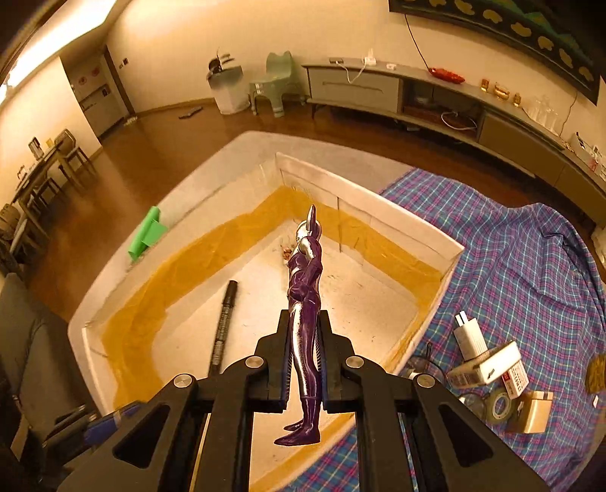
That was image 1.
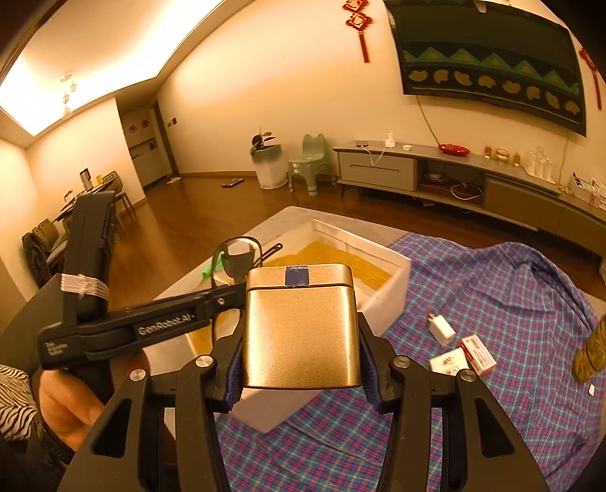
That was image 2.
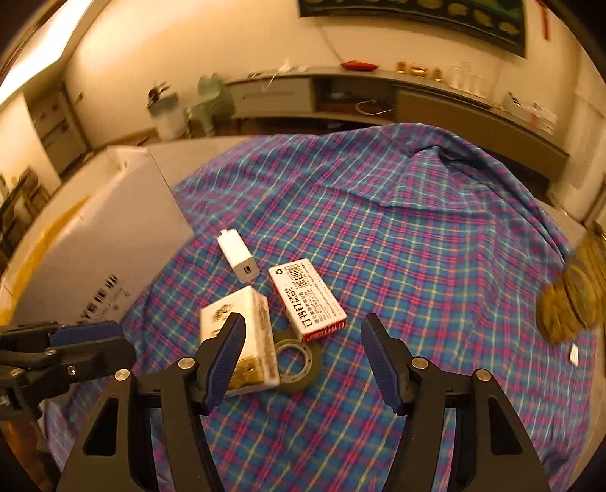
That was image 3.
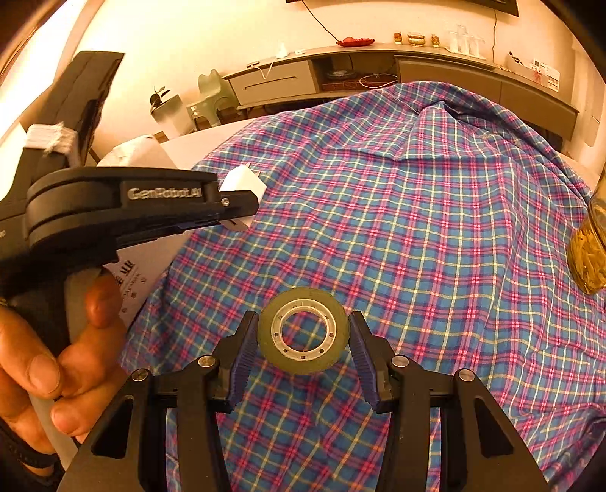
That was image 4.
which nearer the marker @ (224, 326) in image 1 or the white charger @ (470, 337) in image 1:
the white charger
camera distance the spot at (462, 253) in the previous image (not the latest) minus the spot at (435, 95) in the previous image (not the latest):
-64.4 cm
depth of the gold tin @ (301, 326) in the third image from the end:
8.4 cm
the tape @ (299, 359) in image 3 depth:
16.0 cm
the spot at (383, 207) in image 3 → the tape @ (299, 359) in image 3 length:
18.5 cm
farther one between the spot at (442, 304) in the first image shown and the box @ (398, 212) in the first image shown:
the spot at (442, 304) in the first image shown
